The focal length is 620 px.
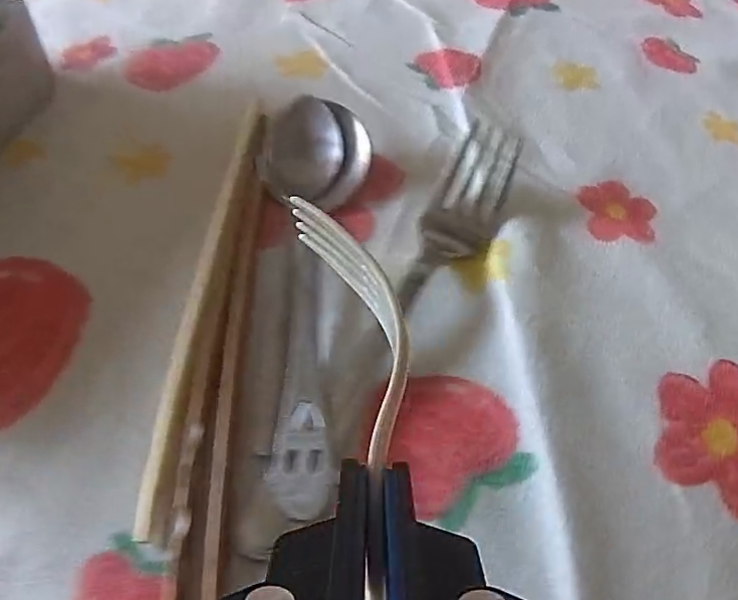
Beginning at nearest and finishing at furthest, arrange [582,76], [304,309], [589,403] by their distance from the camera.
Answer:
[589,403]
[304,309]
[582,76]

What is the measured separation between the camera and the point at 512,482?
175 millimetres

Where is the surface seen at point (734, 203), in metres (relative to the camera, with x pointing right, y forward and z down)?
(0.163, 0.240, -0.045)

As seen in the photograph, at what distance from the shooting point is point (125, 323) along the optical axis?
0.21 metres

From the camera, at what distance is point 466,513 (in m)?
0.17

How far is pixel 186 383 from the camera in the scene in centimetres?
19.4

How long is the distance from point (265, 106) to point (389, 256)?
10.5 cm

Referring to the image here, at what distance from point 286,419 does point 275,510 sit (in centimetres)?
2.9

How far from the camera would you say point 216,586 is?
15.7 centimetres

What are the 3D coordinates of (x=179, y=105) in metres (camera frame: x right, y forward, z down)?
(-0.090, 0.276, -0.094)

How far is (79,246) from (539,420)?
18.5 cm

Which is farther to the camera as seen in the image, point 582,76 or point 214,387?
point 582,76

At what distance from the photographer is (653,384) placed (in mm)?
192

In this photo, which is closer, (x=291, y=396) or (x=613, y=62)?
(x=291, y=396)

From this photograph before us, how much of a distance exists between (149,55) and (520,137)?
0.20 meters

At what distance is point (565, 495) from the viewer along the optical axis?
0.566ft

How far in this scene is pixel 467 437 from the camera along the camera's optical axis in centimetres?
18.4
